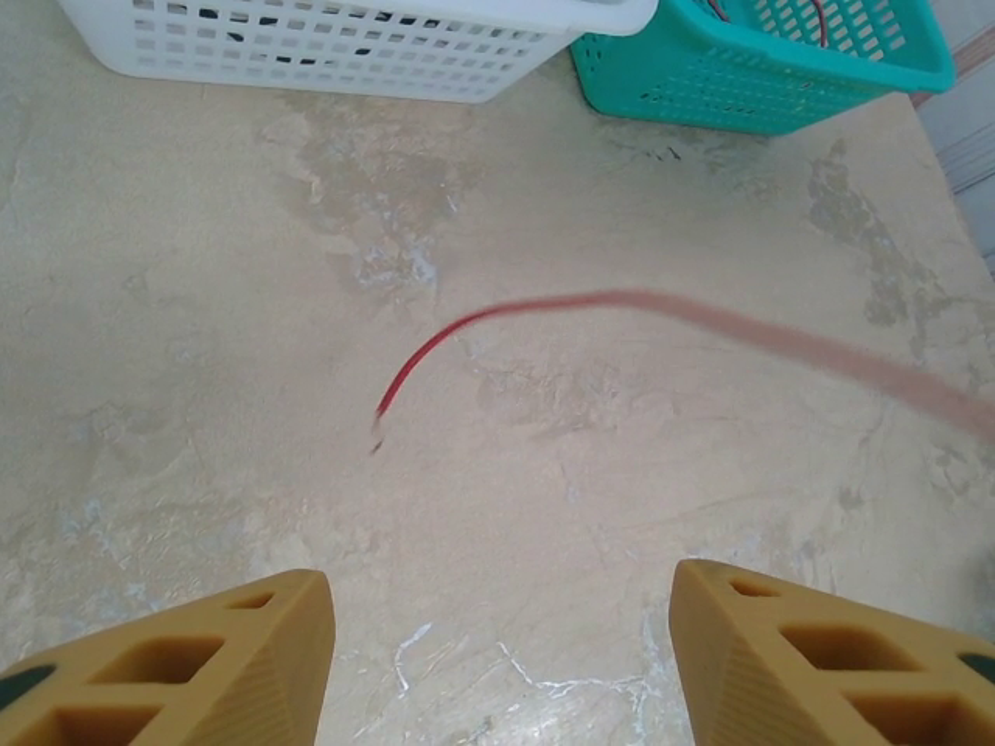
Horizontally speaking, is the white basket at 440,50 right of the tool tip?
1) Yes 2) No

2

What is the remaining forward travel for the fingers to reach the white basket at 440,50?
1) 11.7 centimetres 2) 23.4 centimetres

2

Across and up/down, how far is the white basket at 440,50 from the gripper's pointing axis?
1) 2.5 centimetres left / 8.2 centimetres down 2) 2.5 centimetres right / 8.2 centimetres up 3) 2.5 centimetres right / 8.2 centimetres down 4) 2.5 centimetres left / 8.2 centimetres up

4

